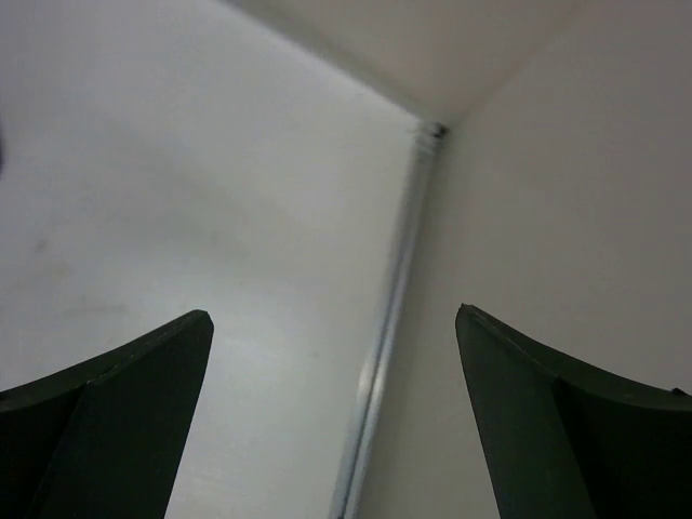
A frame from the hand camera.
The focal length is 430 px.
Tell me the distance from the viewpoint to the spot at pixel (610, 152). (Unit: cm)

40.1 cm

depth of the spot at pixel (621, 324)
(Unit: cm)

32.6 cm

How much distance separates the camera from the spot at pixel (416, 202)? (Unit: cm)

66.9 cm

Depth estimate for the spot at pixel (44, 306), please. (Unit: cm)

40.7 cm

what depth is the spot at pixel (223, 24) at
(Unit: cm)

59.7 cm

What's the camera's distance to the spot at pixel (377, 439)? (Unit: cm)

53.4 cm

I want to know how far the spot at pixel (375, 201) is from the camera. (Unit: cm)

62.0 cm

